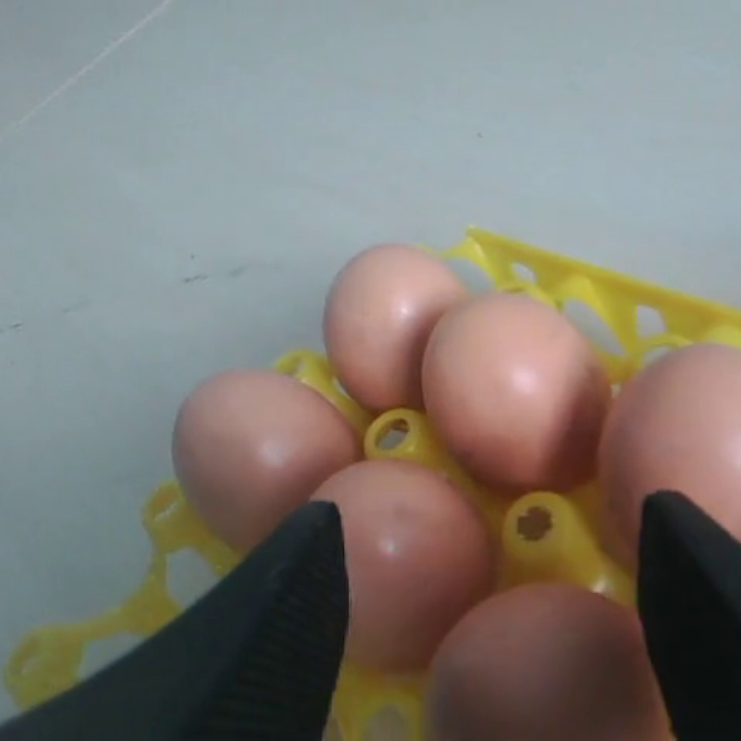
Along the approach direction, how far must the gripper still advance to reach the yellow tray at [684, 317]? 83 millimetres
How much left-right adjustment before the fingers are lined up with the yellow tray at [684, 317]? Right by 52 millimetres
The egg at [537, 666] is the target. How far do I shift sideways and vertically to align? Right by 7 millimetres; down by 12 millimetres
